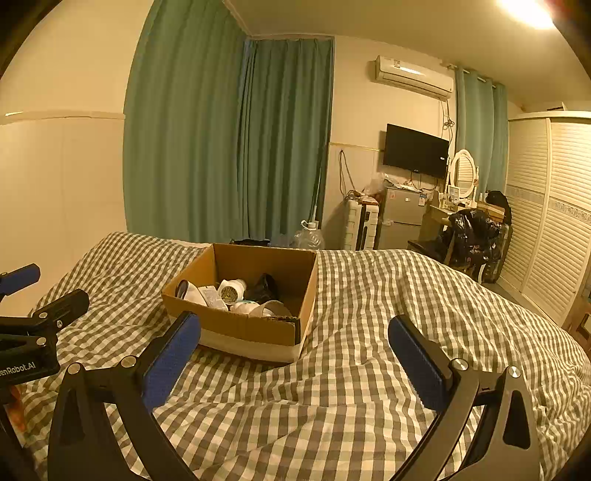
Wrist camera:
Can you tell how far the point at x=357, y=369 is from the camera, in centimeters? 24.1 centimeters
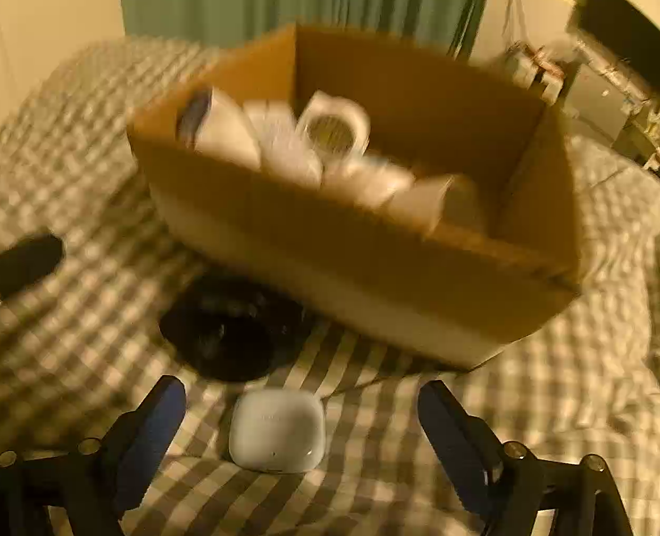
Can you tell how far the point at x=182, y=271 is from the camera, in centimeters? 20.0 centimeters
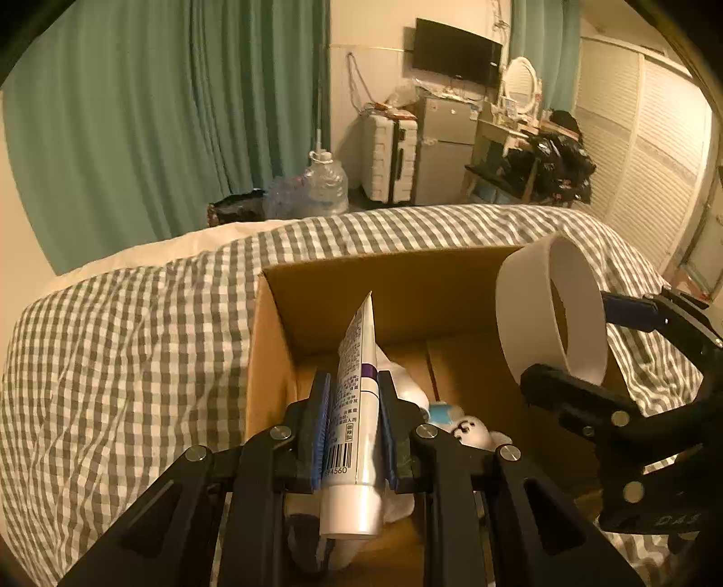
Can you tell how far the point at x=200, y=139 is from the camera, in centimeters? 143.0 centimeters
